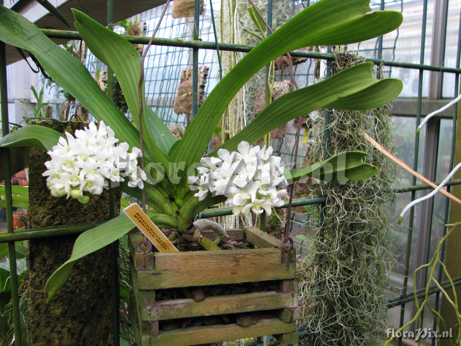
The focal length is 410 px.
What distance separates the green strap leaf @ (321, 97) from the camera? -> roughly 545 mm
What distance separates the wooden slat @ (213, 276) from the camera? -> roughly 512 mm
What distance separates the plant label tag @ (149, 229) from the camera? -> roughly 485 mm
What distance separates the orchid flower cluster @ (91, 163) from the camera? -> roughly 466 mm
Not the length, the width: how wide is the plant label tag @ (149, 229)? -> roughly 18 mm
